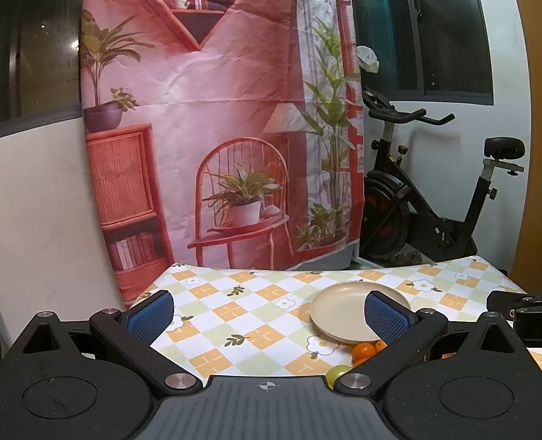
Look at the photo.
Q: Give the 3D distance separating the spot at (x=400, y=372) and the spot at (x=94, y=271). (in cm) Format: JSON
A: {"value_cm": 132.1}
Q: What's the camera depth reading for the spot at (x=403, y=366), in cm? Format: JSON
A: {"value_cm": 6.4}
Q: How far from the spot at (x=389, y=238) is the spot at (x=448, y=212), in cm? Format: JSON
A: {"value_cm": 40.1}
Q: How much distance separates the camera from the spot at (x=299, y=111), in cm? Format: JSON
A: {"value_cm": 119.3}
Q: the spot at (x=94, y=271) vs the spot at (x=448, y=212), which is further away
Format: JSON
A: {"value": "spot at (x=448, y=212)"}
